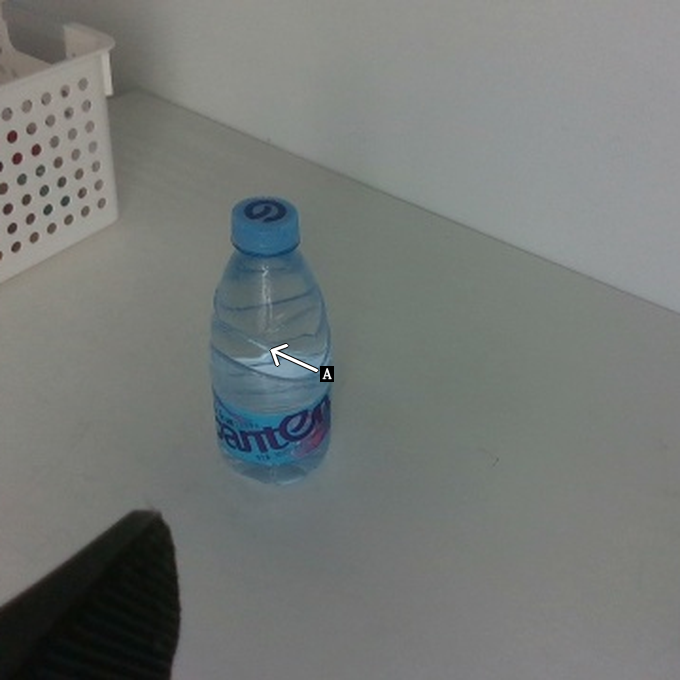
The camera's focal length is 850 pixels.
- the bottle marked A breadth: 6.0cm.
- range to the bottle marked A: 41.3cm.
